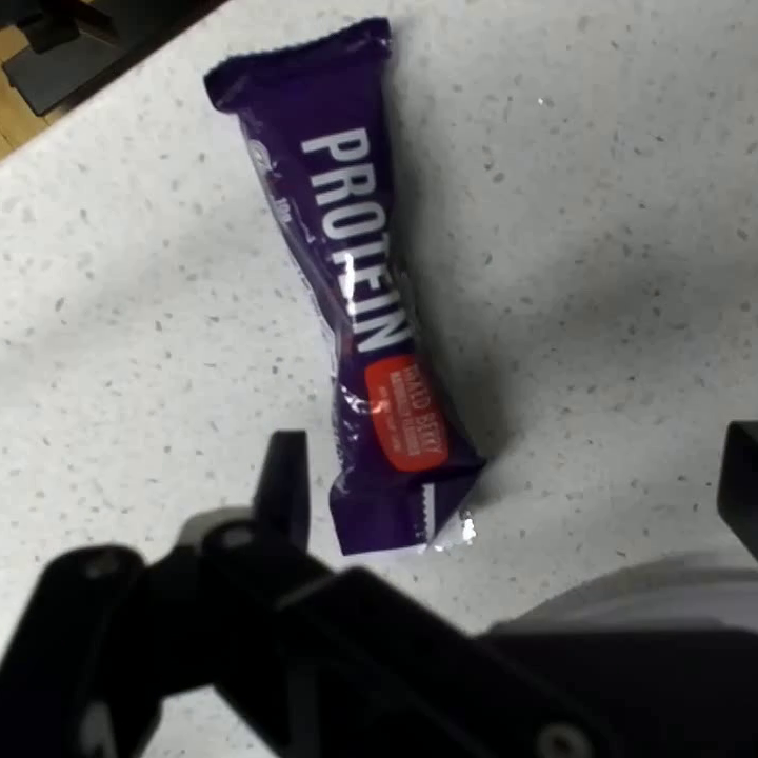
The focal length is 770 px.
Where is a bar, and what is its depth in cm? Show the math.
Position in the image: (347, 242)
Endpoints: (294, 46), (435, 541)
Apparent span = √((435 - 294)² + (541 - 46)²) = 515 px
Physical span ≈ 14.2 cm
Depth = focal length · physical span / apparent span = 770 · 14.2 / 515 = 21.2 cm
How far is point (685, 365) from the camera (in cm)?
24.3
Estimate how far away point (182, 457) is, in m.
0.243
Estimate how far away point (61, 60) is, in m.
0.934
